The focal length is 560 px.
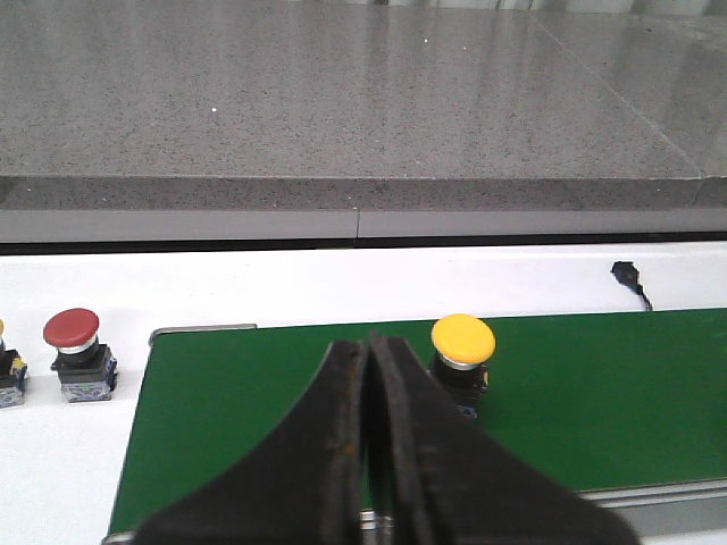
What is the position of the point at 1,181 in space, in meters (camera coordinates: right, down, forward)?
(-0.344, -0.063, 0.533)

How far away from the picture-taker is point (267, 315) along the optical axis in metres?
0.541

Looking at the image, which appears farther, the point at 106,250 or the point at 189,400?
the point at 106,250

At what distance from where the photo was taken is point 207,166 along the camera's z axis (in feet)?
1.851

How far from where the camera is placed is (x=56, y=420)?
0.440 meters

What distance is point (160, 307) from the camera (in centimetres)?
54.0

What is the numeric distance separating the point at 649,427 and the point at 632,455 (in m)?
0.030

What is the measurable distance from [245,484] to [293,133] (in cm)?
59.4

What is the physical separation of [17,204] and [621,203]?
2.067 ft

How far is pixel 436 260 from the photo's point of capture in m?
0.622

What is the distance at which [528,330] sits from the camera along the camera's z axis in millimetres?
449

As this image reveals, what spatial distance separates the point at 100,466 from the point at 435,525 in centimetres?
42.6

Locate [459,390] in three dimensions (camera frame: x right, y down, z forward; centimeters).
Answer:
(6.3, 9.4, 36.9)

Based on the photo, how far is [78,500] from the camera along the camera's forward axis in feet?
1.286

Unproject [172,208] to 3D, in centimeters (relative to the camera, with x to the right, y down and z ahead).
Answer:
(-19.6, -4.0, 57.0)

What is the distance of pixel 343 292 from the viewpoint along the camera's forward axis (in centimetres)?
57.4

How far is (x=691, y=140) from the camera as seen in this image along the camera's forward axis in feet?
2.232

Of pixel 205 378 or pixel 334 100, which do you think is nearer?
pixel 205 378

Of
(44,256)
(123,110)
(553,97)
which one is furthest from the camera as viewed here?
(553,97)

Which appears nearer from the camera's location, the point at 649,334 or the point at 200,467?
the point at 200,467

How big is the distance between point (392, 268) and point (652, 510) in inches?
12.78

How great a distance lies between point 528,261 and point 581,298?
70mm

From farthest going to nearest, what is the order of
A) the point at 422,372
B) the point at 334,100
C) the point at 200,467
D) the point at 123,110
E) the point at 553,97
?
the point at 553,97
the point at 334,100
the point at 123,110
the point at 200,467
the point at 422,372
